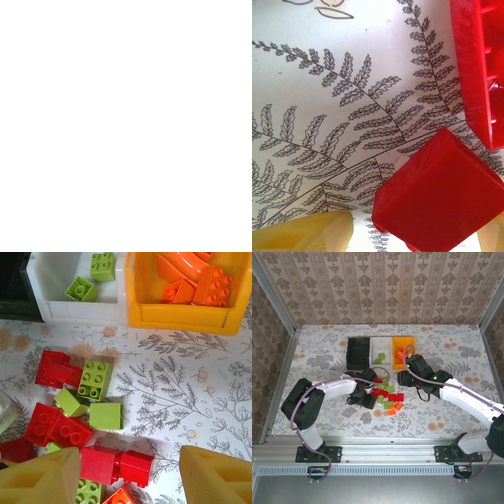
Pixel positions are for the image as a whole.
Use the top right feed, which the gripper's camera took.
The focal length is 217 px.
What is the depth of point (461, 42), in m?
0.057
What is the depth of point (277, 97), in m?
0.070
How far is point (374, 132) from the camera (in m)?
0.076
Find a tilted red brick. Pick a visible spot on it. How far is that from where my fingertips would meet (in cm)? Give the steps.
Where the fingertips would meet: at (409, 213), depth ≈ 9.4 cm
Tilted red brick: at (440, 201), depth ≈ 6.9 cm
Forward = object depth - fingertip depth = 6.9 - 9.4 = -2.5 cm
Right of the fingertips ≈ 0.9 cm
Down from the fingertips ≈ -1.3 cm
Total distance = sqrt(forward^2 + right^2 + down^2) = sqrt((-2.5)^2 + 0.9^2 + (-1.3)^2) = 3.0 cm
